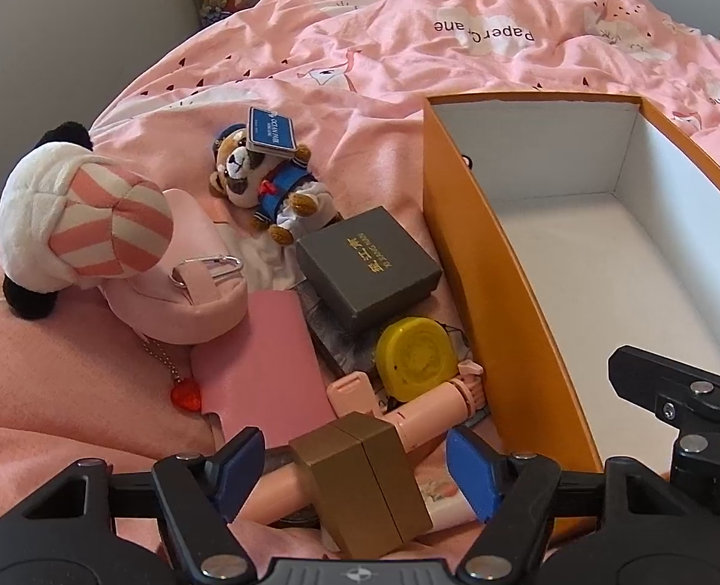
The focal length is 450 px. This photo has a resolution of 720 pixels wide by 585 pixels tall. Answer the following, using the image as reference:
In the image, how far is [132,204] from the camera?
185 mm

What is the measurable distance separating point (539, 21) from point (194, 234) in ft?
2.365

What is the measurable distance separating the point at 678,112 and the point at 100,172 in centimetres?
72.7

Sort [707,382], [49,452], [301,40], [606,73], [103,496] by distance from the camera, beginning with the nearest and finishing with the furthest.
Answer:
[103,496] → [707,382] → [49,452] → [606,73] → [301,40]

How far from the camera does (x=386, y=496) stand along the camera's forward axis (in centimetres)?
18.7

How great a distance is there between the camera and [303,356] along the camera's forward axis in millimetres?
283

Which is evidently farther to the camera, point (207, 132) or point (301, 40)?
point (301, 40)

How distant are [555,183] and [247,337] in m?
0.320

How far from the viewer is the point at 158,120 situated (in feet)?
1.265

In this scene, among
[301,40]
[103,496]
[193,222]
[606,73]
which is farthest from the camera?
[301,40]

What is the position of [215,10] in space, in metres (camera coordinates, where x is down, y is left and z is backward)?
(-1.436, 0.718, -1.861)

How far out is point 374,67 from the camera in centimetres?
55.8

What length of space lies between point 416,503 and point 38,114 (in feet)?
5.575

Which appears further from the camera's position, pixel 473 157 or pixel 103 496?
pixel 473 157

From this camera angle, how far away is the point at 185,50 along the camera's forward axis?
616mm

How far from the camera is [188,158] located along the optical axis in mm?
374

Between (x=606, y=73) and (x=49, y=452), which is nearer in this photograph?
(x=49, y=452)

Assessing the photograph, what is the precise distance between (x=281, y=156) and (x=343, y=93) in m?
0.195

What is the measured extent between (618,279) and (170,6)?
87.74 inches

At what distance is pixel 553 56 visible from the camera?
60.4 centimetres

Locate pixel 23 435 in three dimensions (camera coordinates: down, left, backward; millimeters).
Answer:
(65, 162, -163)

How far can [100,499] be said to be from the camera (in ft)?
0.235

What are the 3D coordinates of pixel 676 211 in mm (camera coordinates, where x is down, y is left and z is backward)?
(-77, -278, -321)
